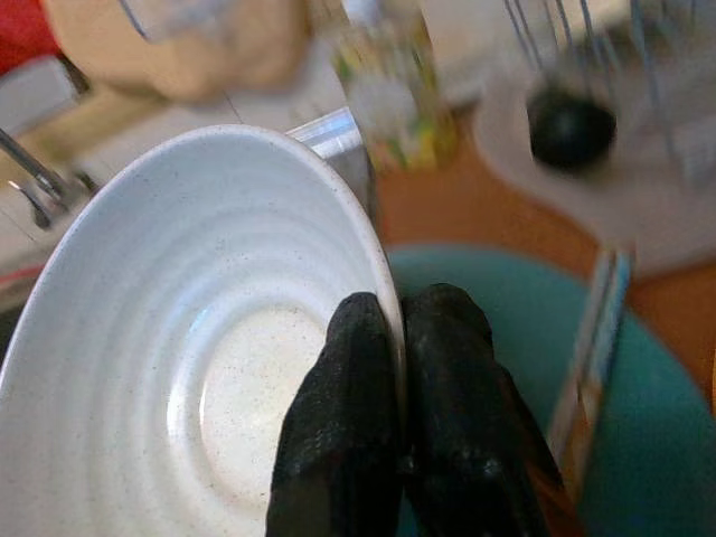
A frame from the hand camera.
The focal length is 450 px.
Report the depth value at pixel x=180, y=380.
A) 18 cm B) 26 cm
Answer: A
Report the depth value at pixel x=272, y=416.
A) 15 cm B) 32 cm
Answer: A
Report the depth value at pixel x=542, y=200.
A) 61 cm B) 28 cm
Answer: B
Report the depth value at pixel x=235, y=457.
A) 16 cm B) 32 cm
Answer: A
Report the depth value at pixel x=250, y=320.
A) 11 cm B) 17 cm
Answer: B
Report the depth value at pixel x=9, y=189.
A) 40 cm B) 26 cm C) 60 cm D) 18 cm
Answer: C
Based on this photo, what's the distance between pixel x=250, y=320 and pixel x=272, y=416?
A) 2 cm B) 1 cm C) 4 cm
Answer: C
